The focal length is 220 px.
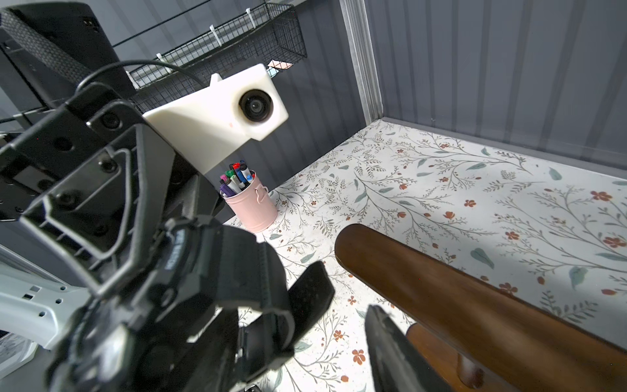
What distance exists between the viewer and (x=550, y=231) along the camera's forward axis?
0.299 meters

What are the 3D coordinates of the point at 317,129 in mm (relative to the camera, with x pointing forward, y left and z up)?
(720, -44, 192)

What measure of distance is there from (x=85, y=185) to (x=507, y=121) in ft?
2.027

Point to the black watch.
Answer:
(250, 271)

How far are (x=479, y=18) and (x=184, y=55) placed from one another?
0.584 metres

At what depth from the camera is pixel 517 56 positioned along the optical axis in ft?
1.222

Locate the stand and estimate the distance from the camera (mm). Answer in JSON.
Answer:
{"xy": [458, 298], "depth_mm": 152}

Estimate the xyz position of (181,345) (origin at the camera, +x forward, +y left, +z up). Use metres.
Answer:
(0.063, 0.035, -0.041)

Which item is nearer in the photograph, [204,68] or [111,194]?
[111,194]

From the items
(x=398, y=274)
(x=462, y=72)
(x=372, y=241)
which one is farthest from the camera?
(x=462, y=72)

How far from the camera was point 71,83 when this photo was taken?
0.440 feet

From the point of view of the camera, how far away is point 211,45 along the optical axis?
19.80 inches

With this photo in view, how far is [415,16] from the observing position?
487 mm

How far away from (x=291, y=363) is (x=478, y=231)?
0.333 meters

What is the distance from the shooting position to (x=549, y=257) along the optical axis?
0.914 ft

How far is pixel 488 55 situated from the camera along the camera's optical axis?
1.336 ft

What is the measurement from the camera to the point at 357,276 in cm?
20.5

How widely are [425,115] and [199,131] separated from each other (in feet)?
2.088

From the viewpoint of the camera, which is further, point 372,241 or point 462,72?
point 462,72
